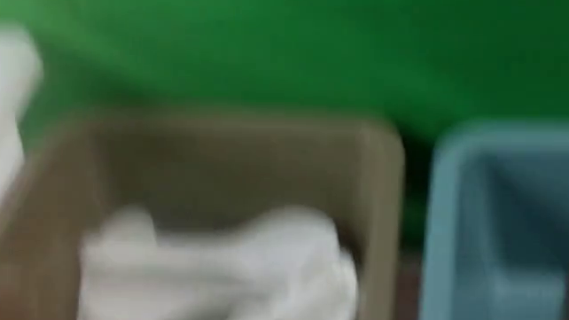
sensor-to-point at column 195, row 240 distance (centimetres)	51.2
the point at column 183, row 269 z distance from camera (centimetres)	48.0
the point at column 423, row 121 depth estimate (centimetres)	44.6
depth to the point at column 44, row 249 (centimetres)	47.4
the point at column 127, row 44 depth value (centimetres)	46.8
lens-to-point at column 479, row 94 distance (centimetres)	42.4
